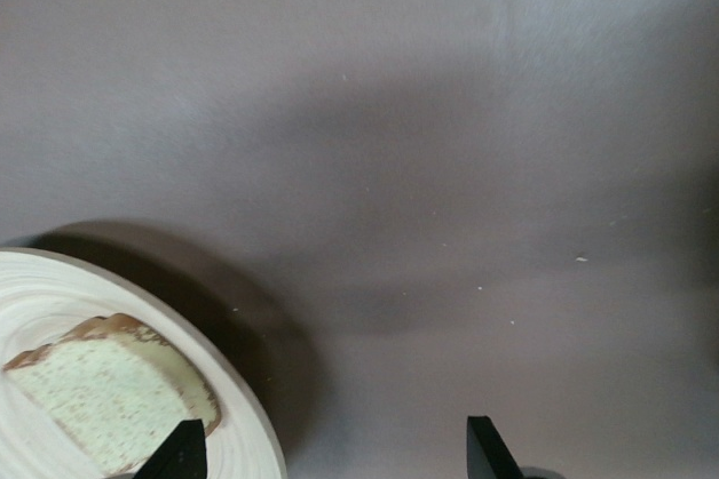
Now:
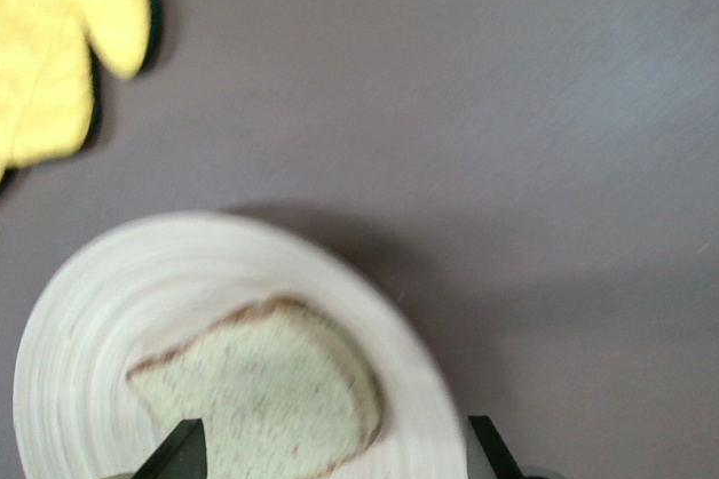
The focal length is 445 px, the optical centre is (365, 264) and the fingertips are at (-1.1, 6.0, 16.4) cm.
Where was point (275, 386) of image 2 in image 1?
[125, 389]
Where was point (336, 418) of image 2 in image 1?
[176, 415]
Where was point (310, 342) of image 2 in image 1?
[142, 361]
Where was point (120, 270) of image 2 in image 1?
out of view
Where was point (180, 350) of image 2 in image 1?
[42, 355]
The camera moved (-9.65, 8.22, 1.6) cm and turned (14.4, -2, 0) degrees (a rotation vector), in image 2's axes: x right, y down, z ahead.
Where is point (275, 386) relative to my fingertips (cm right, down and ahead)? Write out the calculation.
In image 1: (125, 389)
Lens distortion: small
Without the rotation = (125, 389) rotated by (-14.4, 2, 0) degrees = (120, 518)
Parallax in x = 120 − 275 = -155 px
Pixels from centre = 120 − 365 = -245 px
Depth = (focal length × move right − pixels from centre × move ahead) / parallax = (445 × (-9.65) − (-245) × 1.6) / (-155) = (-4294.25 − (-392)) / (-155) = -3902.25 / (-155) = 25.2 cm
Right of the camera = (x − centre x) × depth / focal length = (275 − 365) × 25.2 / 445 = -5.1 cm
Down from the camera = (y − centre y) × depth / focal length = (386 − 264) × 25.2 / 445 = 6.9 cm
From the fingertips = (right, down, depth) − fingertips = (-5.1, 6.9, 25.2) − (-1.1, 6.0, 16.4) = (-4.0, 0.9, 8.8) cm
Would the fingertips close on that exact spot? no
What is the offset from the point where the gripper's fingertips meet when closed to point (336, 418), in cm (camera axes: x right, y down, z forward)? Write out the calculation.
In image 1: (176, 415)
Lens distortion: small
Without the rotation = (176, 415) rotated by (-14.4, 2, 0) degrees = (171, 551)
Parallax in x = 171 − 336 = -165 px
Pixels from centre = 171 − 365 = -194 px
Depth = (focal length × move right − pixels from centre × move ahead) / parallax = (445 × (-9.65) − (-194) × 1.6) / (-165) = (-4294.25 − (-310.4)) / (-165) = -3983.85 / (-165) = 24.1 cm
Right of the camera = (x − centre x) × depth / focal length = (336 − 365) × 24.1 / 445 = -1.6 cm
Down from the camera = (y − centre y) × depth / focal length = (418 − 264) × 24.1 / 445 = 8.3 cm
From the fingertips = (right, down, depth) − fingertips = (-1.6, 8.3, 24.1) − (-1.1, 6.0, 16.4) = (-0.5, 2.3, 7.7) cm
Would the fingertips close on that exact spot? no
